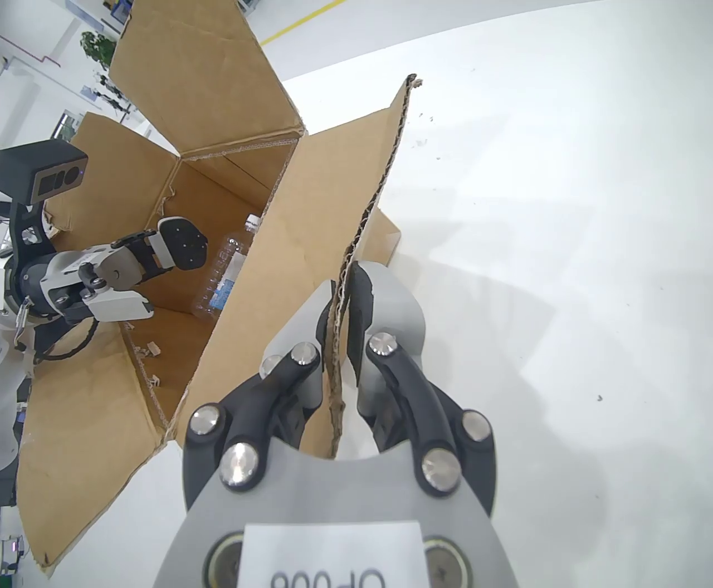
Point (515, 497) has a depth from the camera of 7 inches.
Taking depth into account, point (575, 353) and point (562, 542) are 5 inches apart.
Between point (565, 473) and point (263, 35), the lens is nearest to point (565, 473).
The direct distance between point (502, 152) and point (625, 442) works out to 10 inches.
Along the camera's viewing axis, point (575, 353) is 7 inches out.
From the lens, point (562, 542) is about 6 inches away.
Measured from the camera, point (502, 152) is 10 inches away.
